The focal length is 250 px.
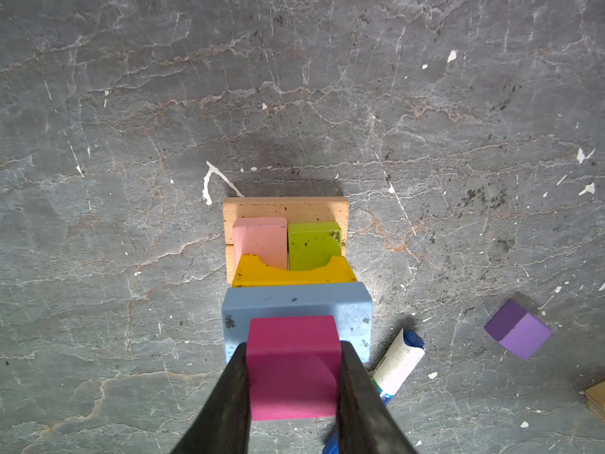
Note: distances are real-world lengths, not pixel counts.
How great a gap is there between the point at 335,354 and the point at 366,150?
115 mm

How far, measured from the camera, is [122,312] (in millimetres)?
178

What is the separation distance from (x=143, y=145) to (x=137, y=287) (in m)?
0.090

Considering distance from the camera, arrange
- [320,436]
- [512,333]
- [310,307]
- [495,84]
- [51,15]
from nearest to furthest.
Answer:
1. [310,307]
2. [51,15]
3. [495,84]
4. [512,333]
5. [320,436]

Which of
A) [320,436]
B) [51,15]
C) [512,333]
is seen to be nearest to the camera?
[51,15]

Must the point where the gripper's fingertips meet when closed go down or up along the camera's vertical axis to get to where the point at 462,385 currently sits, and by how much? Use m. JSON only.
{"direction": "down", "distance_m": 0.078}

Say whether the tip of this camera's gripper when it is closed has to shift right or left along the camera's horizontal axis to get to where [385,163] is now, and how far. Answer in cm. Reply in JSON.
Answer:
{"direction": "right", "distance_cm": 5.6}

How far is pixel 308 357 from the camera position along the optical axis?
0.081 meters

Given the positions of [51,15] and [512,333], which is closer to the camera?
[51,15]

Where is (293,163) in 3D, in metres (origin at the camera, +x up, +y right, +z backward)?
(0.037, -0.006, -0.156)

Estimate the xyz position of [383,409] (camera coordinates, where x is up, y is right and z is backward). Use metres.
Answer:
(-0.044, 0.021, -0.069)

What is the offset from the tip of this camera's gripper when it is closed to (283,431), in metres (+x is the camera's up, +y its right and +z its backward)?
(-0.115, -0.013, -0.127)

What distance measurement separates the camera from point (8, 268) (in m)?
0.162

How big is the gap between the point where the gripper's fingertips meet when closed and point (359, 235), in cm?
9.8

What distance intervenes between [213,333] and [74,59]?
0.178 metres

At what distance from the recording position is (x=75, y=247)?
0.528ft

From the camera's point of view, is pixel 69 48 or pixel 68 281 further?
pixel 68 281

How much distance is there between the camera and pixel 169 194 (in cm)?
15.6

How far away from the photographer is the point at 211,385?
0.665 feet

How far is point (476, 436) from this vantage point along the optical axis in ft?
0.802

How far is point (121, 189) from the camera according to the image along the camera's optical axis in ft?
0.500

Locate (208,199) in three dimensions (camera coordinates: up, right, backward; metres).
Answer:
(0.017, -0.060, -0.159)

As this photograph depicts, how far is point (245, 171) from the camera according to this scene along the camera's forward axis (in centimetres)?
15.5

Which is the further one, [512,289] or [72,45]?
[512,289]

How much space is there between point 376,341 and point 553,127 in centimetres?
17.9

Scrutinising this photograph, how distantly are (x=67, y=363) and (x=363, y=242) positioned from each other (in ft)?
0.757

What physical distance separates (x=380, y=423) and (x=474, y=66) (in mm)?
177
